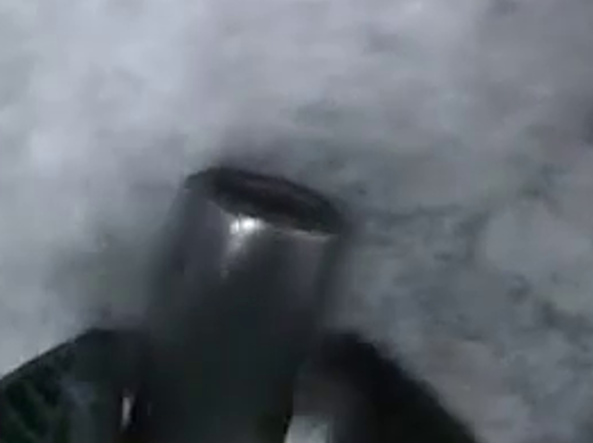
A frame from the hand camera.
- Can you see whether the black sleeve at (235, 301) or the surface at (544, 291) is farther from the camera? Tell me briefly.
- The surface at (544, 291) is more distant.
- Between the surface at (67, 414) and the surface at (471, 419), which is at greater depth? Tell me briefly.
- The surface at (471, 419) is farther.
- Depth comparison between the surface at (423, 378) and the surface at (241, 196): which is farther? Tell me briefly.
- Looks like the surface at (423, 378).
